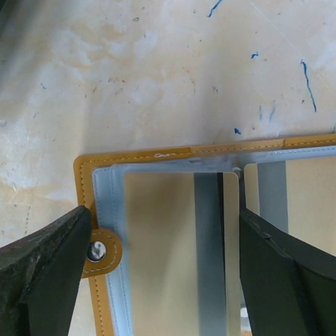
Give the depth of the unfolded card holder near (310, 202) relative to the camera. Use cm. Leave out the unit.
15.1
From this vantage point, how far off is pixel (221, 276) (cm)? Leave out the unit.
13.9
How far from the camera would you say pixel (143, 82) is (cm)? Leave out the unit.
14.6
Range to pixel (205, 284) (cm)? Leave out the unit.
14.1
